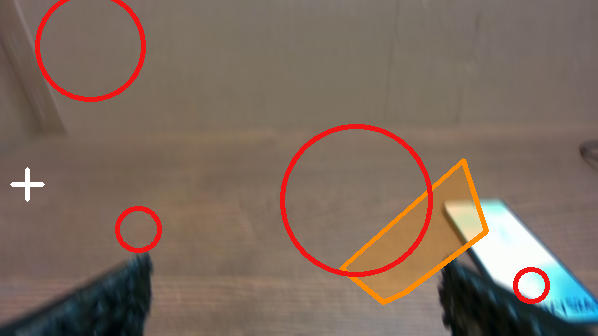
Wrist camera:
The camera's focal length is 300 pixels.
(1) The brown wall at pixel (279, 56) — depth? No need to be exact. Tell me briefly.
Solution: 561 mm, roughly.
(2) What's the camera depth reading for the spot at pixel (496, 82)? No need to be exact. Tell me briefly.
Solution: Around 576 mm.
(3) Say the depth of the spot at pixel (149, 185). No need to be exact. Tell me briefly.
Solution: Looks like 457 mm.
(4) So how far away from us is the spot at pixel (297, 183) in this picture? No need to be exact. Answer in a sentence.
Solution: I'd say 446 mm.
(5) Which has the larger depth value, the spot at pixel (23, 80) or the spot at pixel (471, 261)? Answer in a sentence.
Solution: I think the spot at pixel (23, 80).
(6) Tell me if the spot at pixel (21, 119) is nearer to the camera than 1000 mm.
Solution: Yep
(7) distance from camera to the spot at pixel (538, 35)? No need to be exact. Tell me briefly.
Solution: Roughly 536 mm from the viewpoint.
